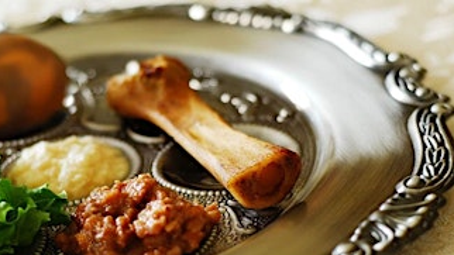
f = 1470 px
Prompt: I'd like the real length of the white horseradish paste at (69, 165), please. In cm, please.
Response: Lengthwise, the white horseradish paste at (69, 165) comes in at around 5.4 cm.

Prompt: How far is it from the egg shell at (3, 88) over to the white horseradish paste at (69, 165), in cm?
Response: Between the egg shell at (3, 88) and the white horseradish paste at (69, 165), the distance is 6.5 cm.

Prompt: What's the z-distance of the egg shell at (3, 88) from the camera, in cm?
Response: From the viewpoint of this photo, the egg shell at (3, 88) is 68.1 cm away.

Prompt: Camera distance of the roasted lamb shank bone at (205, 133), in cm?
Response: The roasted lamb shank bone at (205, 133) is at a depth of 63.5 cm.

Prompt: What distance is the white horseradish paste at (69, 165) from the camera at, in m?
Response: The range from the camera to the white horseradish paste at (69, 165) is 0.640 m.

